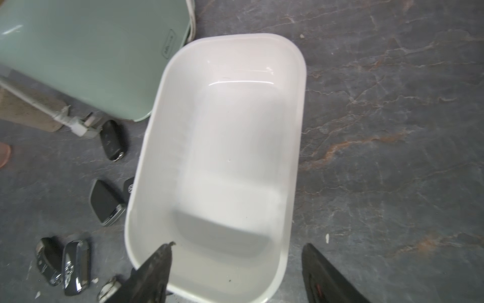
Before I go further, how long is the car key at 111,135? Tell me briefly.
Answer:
Looks like 2.6 inches.
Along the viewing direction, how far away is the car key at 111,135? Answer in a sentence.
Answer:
I'd say 10.9 inches.
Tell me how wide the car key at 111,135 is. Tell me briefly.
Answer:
About 1.5 inches.
